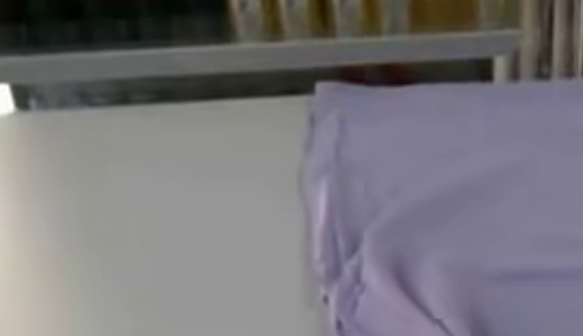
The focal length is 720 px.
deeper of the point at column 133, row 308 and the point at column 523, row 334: The point at column 133, row 308
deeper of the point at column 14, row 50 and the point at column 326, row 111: The point at column 14, row 50
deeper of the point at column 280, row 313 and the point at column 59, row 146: The point at column 59, row 146
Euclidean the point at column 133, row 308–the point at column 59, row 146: 0.24 meters
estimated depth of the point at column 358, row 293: 0.31 meters
